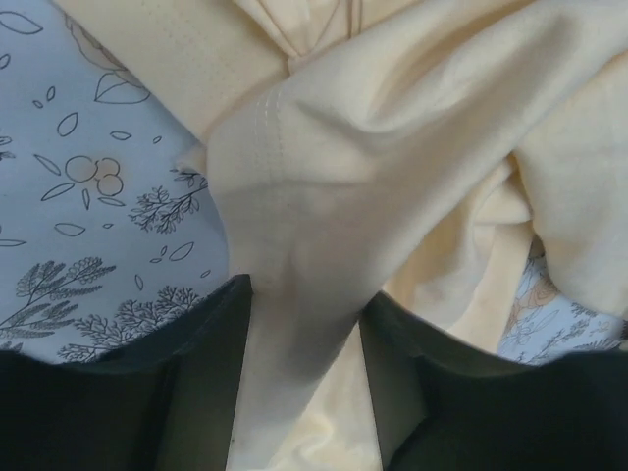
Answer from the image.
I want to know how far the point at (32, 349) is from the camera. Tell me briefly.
That's 15.0 cm.

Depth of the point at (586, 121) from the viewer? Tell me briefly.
Roughly 10.2 cm.

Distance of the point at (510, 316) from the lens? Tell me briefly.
23.9 cm or so.

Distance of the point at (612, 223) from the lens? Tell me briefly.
It's 13.3 cm away.

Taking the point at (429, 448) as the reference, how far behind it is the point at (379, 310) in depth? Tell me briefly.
Approximately 4.1 cm.

